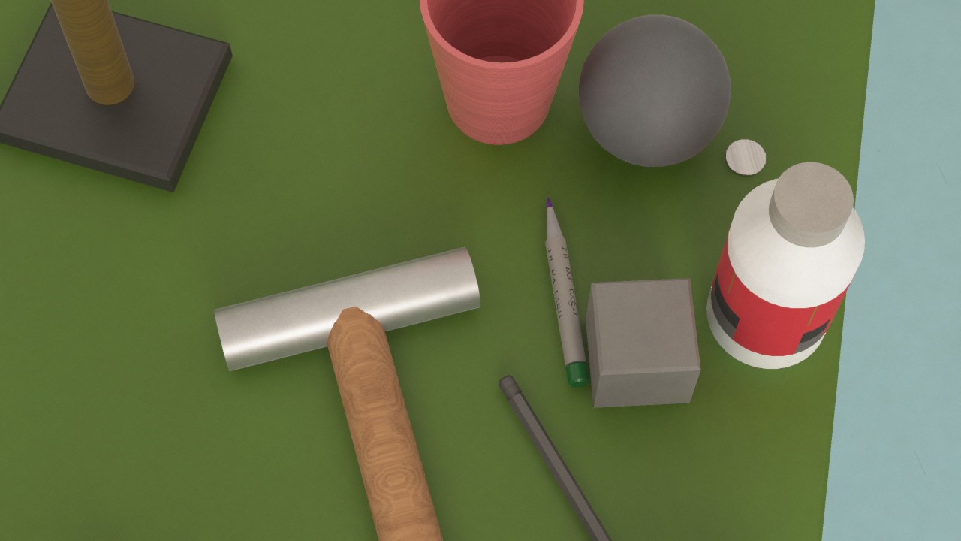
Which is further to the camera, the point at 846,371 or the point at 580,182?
the point at 846,371

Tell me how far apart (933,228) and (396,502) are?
970 mm

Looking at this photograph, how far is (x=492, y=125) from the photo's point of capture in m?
0.763

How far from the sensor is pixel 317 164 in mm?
779

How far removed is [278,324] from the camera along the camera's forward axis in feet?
2.358

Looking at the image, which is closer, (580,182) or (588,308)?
(588,308)

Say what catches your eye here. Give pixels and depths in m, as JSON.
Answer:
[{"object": "bottle", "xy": [785, 267], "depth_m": 0.664}, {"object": "cube", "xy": [642, 343], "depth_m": 0.700}]

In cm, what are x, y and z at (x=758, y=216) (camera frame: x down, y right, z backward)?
(-2.1, 10.8, -66.9)

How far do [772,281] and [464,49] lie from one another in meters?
0.198

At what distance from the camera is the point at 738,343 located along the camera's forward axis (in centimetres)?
72.8

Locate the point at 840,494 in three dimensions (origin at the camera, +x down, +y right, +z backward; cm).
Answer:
(18.7, 30.1, -143.9)

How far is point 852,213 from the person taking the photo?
0.676 metres

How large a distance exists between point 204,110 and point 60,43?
7.4cm

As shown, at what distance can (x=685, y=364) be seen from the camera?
69.6cm

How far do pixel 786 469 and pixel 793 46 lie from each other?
208 millimetres

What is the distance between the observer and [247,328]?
0.717 m

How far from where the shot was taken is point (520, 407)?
0.724 m
